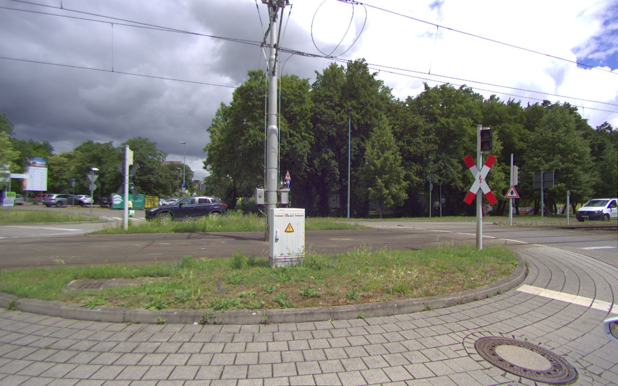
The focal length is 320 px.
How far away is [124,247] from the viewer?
8299 mm

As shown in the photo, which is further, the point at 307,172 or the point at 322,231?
the point at 307,172

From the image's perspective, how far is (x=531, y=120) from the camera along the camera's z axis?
38507 millimetres

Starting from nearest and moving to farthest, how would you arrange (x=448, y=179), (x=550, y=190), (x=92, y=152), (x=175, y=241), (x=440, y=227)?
(x=175, y=241), (x=440, y=227), (x=550, y=190), (x=448, y=179), (x=92, y=152)

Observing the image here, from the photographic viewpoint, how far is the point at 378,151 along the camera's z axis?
26.7 meters

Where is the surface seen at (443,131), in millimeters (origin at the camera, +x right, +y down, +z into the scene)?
(17107, -7944, 41135)

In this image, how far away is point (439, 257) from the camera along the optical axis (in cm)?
653

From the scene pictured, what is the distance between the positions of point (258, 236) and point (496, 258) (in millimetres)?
7135

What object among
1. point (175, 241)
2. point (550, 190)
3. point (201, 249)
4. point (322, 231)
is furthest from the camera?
point (550, 190)

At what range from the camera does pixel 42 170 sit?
144ft

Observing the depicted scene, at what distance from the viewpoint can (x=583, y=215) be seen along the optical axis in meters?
22.4

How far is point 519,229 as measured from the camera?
15.1m

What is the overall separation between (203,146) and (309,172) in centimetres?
1207

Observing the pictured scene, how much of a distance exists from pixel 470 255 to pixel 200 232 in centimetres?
948

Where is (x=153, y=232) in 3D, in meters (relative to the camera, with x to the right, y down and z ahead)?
(-5.89, 1.33, 11.79)

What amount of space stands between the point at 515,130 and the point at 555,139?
752 cm

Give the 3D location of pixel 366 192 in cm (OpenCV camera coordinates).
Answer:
(486, -26, 2794)

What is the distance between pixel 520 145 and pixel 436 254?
3835 centimetres

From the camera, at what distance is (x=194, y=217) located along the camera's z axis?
1537cm

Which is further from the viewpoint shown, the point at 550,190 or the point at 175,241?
the point at 550,190

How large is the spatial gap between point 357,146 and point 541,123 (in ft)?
64.0

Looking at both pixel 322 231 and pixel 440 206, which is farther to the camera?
pixel 440 206

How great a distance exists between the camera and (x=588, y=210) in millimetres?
25375
